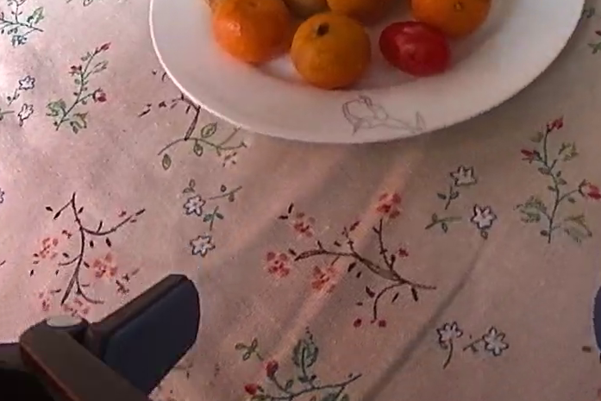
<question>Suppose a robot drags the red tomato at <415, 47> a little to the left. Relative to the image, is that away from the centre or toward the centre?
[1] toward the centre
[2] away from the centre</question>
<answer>1</answer>
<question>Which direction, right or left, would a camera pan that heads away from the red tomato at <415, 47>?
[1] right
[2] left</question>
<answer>2</answer>
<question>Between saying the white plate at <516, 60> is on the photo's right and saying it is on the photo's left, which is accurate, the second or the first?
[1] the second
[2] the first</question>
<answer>2</answer>
